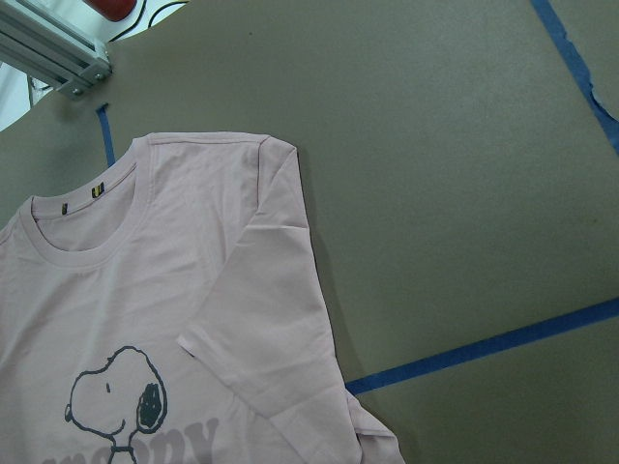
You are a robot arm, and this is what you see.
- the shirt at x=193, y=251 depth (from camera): 399 millimeters
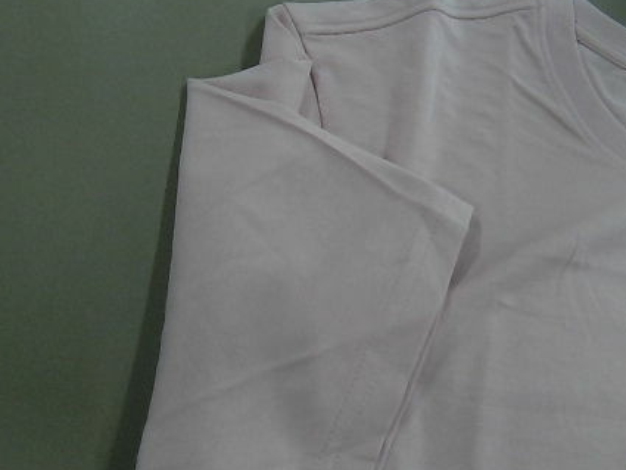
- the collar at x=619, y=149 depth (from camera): 307 millimeters
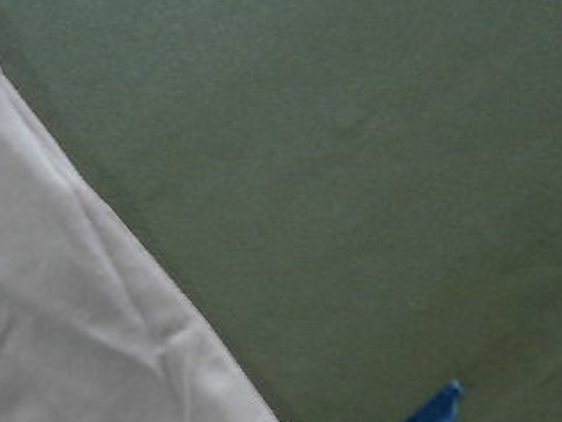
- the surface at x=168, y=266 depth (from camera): 170 millimeters
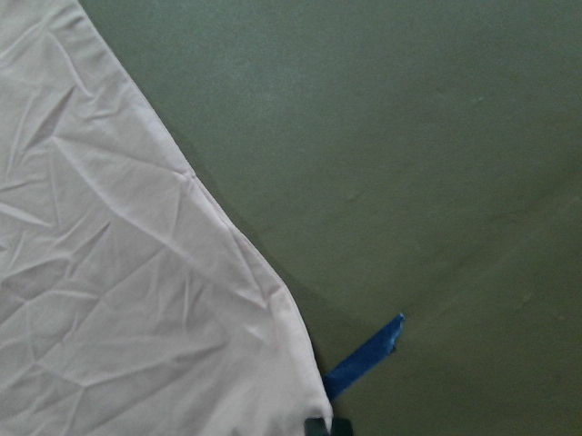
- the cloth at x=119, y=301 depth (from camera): 199 millimeters
